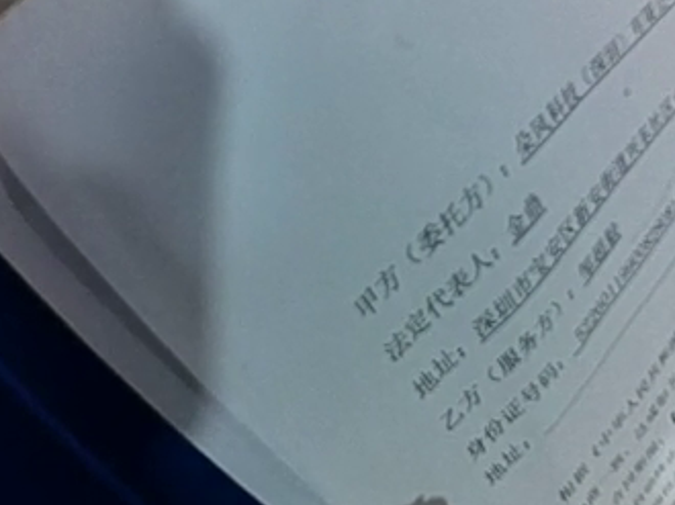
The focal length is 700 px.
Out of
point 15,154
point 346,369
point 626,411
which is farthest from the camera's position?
point 626,411

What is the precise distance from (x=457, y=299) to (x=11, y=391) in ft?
0.202

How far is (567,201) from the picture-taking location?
0.352 feet

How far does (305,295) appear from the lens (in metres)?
0.089

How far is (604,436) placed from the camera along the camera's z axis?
0.400 feet

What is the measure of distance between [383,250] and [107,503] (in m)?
0.049

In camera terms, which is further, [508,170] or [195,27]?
[508,170]

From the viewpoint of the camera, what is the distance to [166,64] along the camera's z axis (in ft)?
0.253

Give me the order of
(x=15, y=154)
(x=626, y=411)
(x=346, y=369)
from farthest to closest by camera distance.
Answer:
(x=626, y=411) → (x=346, y=369) → (x=15, y=154)

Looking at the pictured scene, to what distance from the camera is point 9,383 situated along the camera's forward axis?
74 millimetres

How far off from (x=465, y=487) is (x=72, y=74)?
8.4 cm

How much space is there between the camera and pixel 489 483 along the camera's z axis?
0.109 m

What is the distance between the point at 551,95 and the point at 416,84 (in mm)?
25

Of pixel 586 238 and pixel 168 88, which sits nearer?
pixel 168 88

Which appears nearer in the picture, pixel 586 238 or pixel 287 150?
pixel 287 150

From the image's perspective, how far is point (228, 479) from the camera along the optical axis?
0.088 metres

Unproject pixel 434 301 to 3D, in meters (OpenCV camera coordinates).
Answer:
(0.014, 0.007, 0.098)

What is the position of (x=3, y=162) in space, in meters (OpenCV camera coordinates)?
(-0.037, -0.010, 0.071)

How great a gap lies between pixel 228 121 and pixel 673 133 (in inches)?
3.33

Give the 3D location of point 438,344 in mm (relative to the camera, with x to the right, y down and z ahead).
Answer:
(15, 13, 100)

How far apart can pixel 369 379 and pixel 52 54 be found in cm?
5.9

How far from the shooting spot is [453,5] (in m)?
0.093

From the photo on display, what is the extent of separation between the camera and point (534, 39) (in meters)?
0.100
